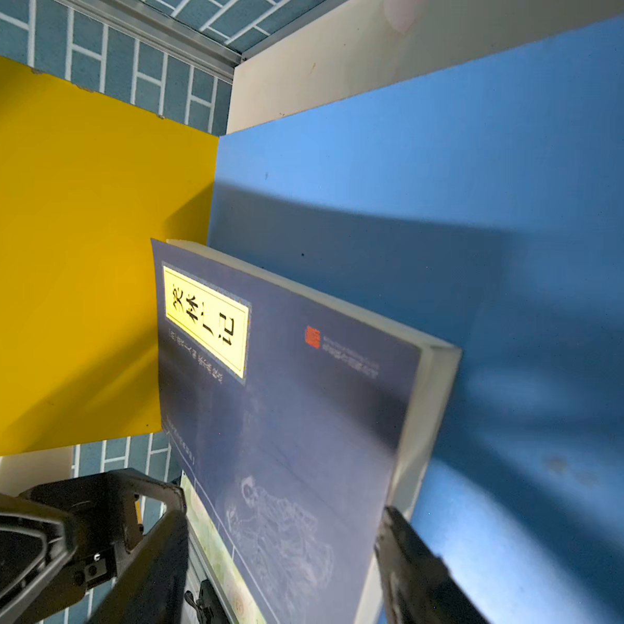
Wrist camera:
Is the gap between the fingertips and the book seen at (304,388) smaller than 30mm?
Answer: No.
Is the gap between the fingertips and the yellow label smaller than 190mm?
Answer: Yes.
